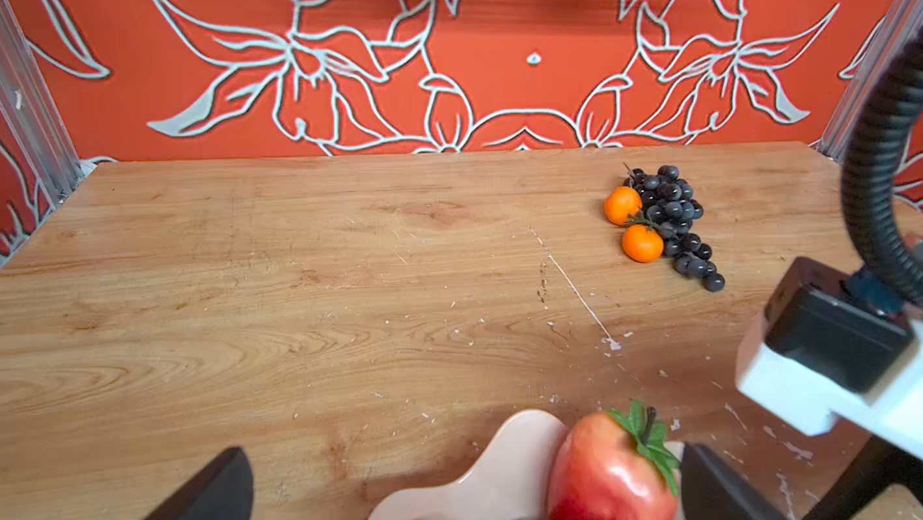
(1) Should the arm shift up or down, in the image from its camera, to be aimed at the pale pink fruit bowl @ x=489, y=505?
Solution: Down.
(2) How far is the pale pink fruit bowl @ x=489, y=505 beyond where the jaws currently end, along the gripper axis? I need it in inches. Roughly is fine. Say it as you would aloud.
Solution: Four inches.
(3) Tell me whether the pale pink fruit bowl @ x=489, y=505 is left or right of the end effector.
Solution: Right.
